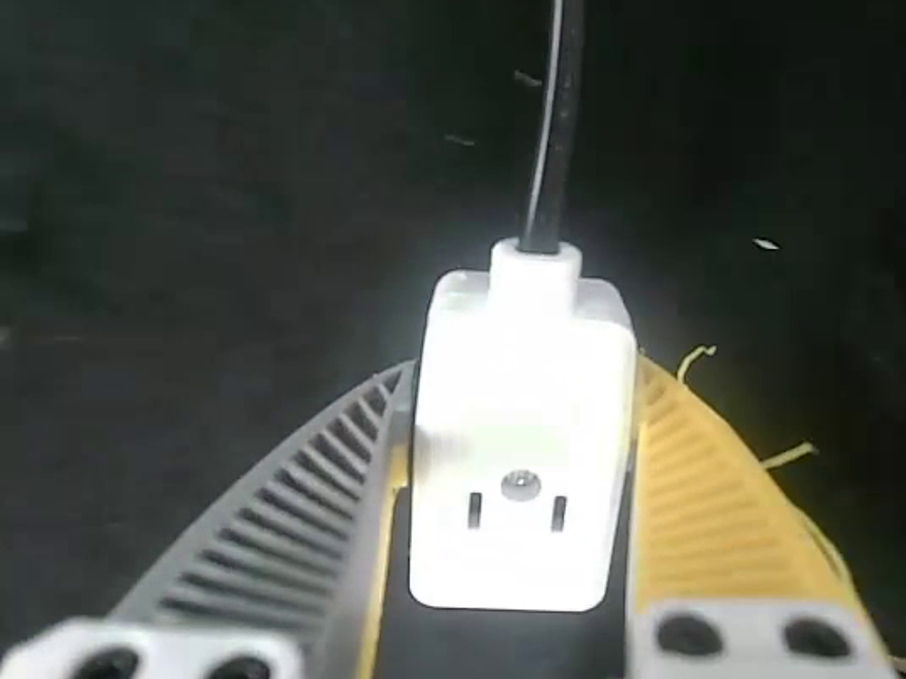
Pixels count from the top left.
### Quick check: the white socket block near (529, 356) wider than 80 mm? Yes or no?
no

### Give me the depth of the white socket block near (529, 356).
0.11 m

